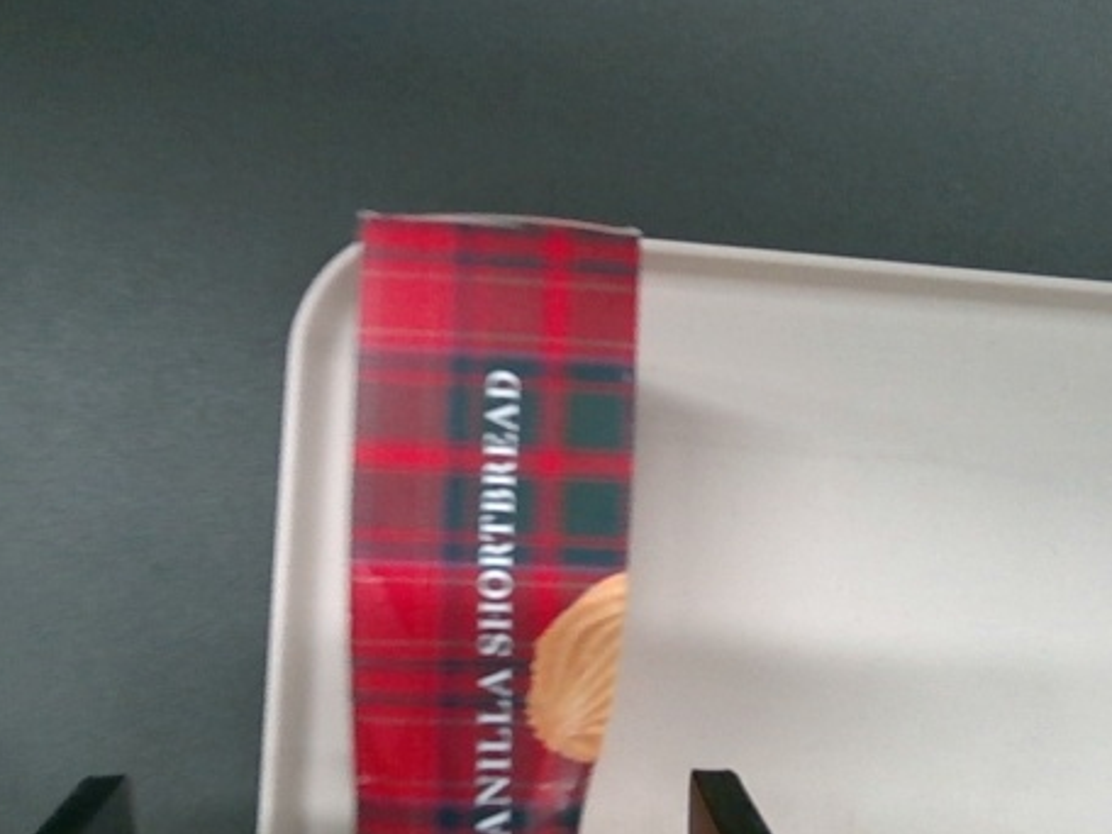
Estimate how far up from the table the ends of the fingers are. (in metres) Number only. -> 0.068
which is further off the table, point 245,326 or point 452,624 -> point 452,624
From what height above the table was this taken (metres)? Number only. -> 0.233
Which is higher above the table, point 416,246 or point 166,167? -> point 416,246
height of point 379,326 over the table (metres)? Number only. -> 0.108
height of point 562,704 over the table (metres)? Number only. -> 0.106
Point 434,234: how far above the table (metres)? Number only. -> 0.108
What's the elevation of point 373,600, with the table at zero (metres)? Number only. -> 0.107
